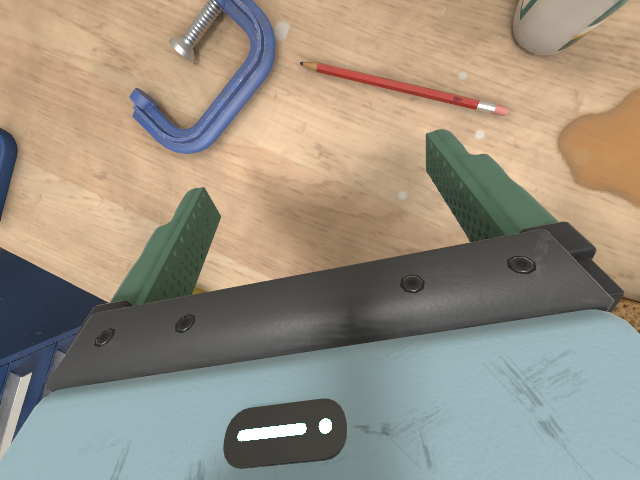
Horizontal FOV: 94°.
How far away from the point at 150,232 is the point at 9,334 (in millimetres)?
767

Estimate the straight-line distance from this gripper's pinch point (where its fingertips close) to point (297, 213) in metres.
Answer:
0.126

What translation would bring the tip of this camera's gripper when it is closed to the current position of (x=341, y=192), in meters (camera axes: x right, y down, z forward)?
(0.022, -0.012, 0.117)

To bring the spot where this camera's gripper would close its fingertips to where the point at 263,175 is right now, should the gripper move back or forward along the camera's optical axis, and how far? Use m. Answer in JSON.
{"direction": "forward", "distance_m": 0.126}

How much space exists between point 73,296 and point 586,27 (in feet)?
4.148

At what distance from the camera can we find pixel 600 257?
9.55 inches

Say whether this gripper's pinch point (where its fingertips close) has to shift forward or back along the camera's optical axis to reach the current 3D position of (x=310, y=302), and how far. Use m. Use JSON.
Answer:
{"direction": "back", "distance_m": 0.087}

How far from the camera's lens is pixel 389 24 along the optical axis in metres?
0.247

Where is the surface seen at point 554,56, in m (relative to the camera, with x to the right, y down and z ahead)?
(0.184, -0.144, 0.232)

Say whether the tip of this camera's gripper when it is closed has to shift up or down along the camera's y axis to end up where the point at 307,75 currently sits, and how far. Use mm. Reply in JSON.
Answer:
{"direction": "up", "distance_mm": 113}

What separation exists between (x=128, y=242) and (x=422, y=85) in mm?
316

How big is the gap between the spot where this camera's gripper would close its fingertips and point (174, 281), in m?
0.079

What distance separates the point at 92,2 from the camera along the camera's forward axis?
0.922 feet

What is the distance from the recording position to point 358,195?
0.265 metres

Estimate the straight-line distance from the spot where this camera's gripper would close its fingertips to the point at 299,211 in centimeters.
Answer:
12.6

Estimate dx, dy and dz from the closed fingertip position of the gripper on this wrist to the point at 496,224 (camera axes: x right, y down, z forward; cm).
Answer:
(5.3, 2.7, -6.5)

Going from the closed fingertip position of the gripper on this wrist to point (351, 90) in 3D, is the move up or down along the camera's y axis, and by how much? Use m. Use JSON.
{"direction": "up", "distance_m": 0.098}

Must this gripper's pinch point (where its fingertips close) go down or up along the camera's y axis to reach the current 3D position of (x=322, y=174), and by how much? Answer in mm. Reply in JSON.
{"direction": "up", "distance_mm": 28}

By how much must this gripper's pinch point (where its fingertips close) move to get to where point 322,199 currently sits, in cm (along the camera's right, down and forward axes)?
(0.5, -0.6, 12.0)

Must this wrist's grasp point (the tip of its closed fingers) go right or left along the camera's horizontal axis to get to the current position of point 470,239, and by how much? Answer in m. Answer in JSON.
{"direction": "right", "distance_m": 0.056}
